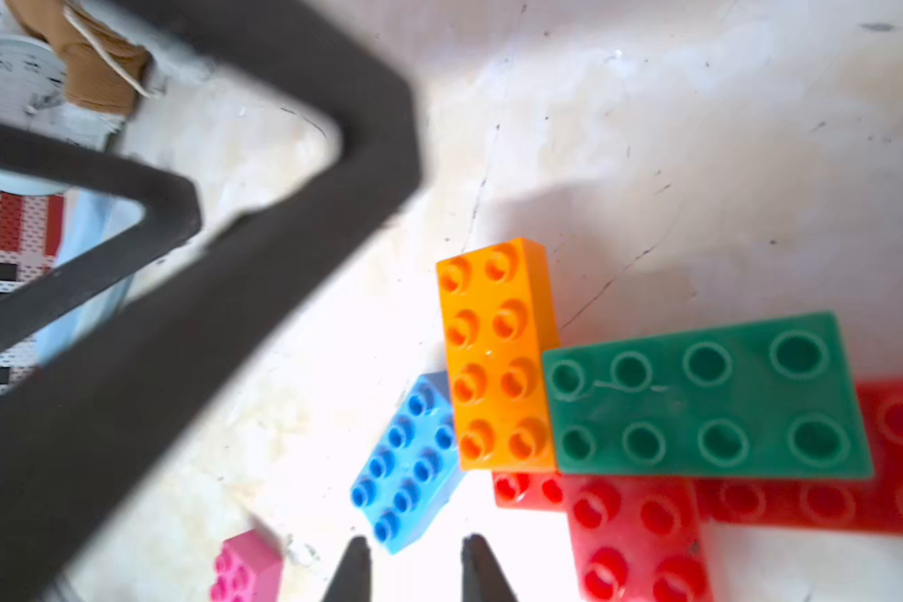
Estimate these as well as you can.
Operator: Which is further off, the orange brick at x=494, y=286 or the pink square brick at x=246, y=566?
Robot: the pink square brick
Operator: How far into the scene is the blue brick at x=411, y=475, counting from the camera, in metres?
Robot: approximately 0.174 m
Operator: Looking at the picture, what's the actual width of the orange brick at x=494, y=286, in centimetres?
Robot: approximately 2.9 cm
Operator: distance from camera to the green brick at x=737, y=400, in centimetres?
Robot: approximately 10.1 cm
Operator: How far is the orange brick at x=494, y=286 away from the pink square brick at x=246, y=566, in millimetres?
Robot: approximately 200 mm
